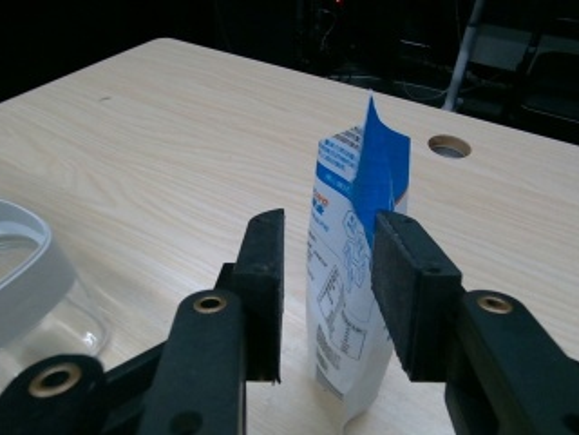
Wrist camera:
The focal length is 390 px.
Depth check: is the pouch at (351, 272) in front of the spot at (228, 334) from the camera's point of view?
no
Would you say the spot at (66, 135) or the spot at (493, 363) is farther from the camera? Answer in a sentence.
Depth comparison of the spot at (66, 135) and the spot at (493, 363): the farther is the spot at (66, 135).
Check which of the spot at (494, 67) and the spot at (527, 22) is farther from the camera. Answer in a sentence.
Comparing how far the spot at (494, 67) and the spot at (527, 22) are from the camera, the farther is the spot at (494, 67).
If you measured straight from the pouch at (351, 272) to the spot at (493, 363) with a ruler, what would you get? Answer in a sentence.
The distance of the pouch at (351, 272) from the spot at (493, 363) is about 111 millimeters.
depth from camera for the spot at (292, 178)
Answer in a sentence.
The range from the camera to the spot at (292, 178) is 414 millimeters.
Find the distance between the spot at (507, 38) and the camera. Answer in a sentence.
In this image, the depth of the spot at (507, 38) is roughly 1421 millimeters.
